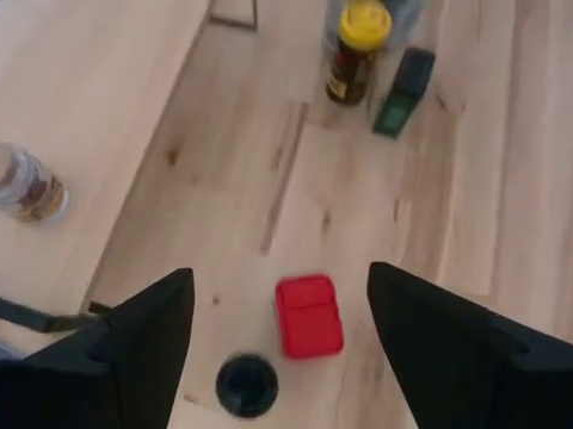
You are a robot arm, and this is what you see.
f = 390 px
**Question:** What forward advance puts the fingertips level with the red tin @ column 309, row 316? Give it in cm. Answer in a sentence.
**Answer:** The axial distance from the jaws to the red tin @ column 309, row 316 is 16.3 cm.

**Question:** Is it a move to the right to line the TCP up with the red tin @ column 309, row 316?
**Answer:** Yes

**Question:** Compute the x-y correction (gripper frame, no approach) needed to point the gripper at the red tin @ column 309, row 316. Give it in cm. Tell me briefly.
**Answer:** Go 4.1 cm right and 12.1 cm down.

